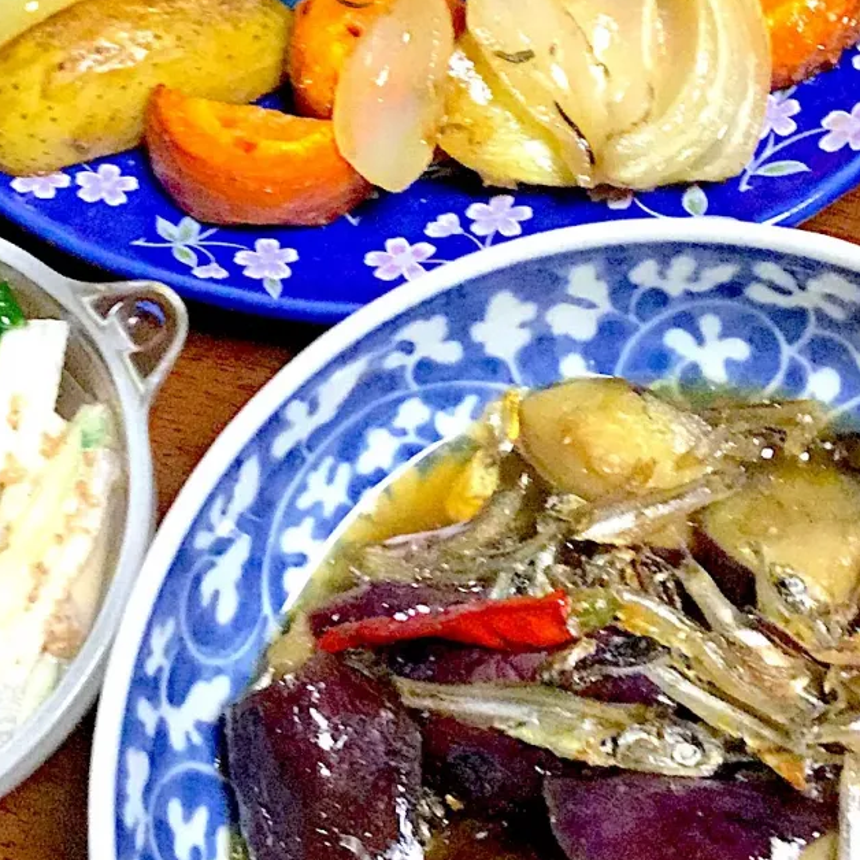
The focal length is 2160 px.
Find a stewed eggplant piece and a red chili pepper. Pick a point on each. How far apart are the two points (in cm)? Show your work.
Stewed eggplant piece: pixel (329, 804), depth ~ 36.4 cm
Red chili pepper: pixel (463, 626), depth ~ 37.4 cm
Gap in the image plane ~ 3.6 cm
Depth gap = 37.4 - 36.4 = 1.0 cm
Straight-line distance = sqrt(gap in the image plane**2 + depth gap**2) = sqrt(3.6**2 + 1.0**2) = 3.7 cm
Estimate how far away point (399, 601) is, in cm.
38.2
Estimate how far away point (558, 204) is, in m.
0.459
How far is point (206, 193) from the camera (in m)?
0.453
